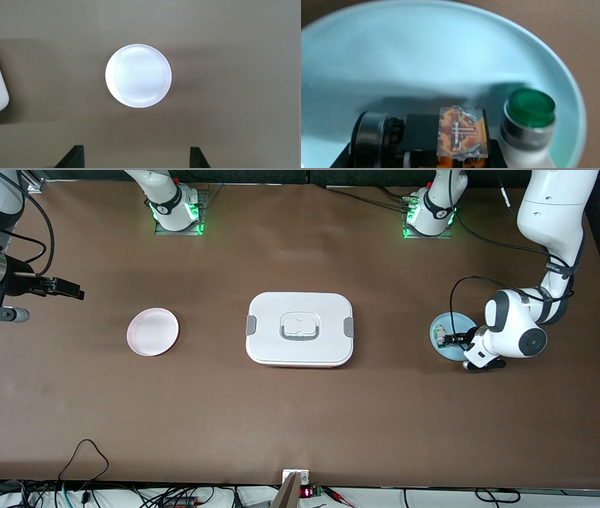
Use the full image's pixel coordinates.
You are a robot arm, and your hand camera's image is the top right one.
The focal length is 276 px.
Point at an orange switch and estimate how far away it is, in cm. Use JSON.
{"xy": [453, 148], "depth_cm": 12.7}
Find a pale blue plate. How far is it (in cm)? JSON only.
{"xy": [389, 52], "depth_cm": 14.6}
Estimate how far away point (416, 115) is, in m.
0.145
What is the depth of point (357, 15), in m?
0.129
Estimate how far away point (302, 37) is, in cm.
12.9
